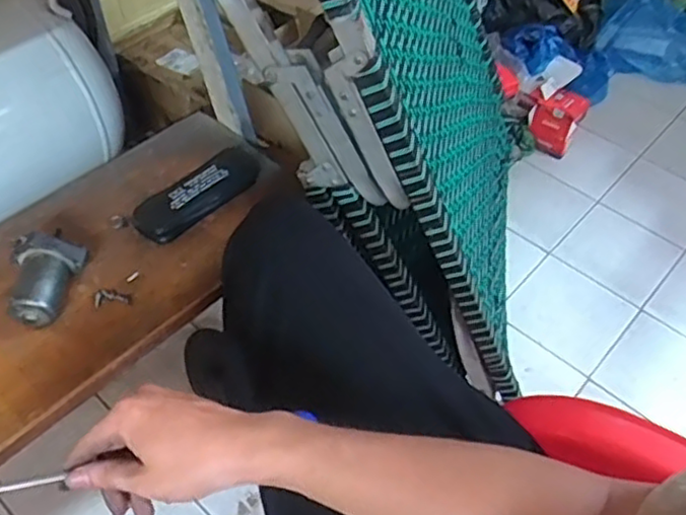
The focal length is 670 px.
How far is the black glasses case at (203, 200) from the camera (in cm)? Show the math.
Edge pixels: (140, 233), (254, 155)
Physical span ≈ 17.4 cm
Span in the image = √((254 − 140)² + (233 − 155)²) = 138 px
Depth = focal length × physical span / span in the image = 670 × 17.4 / 138 = 84.5 cm
